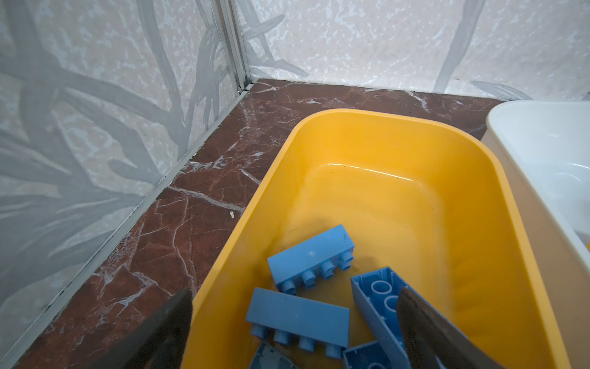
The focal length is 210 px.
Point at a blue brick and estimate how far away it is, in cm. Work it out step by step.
Position in the image: (308, 319)
Edge pixels: (248, 311), (348, 334)
Size in the image = sqrt((348 - 248)**2 + (334 - 311)**2) = 103 px
Physical size ~ 6.3 cm
Distance = focal length * physical size / size in the image = 210 * 6.3 / 103 = 12.8 cm
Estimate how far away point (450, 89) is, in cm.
36.7
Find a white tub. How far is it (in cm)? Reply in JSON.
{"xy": [537, 135], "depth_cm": 21.3}
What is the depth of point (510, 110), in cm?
20.0
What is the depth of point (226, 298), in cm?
13.0
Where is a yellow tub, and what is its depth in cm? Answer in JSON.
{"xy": [398, 177], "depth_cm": 22.8}
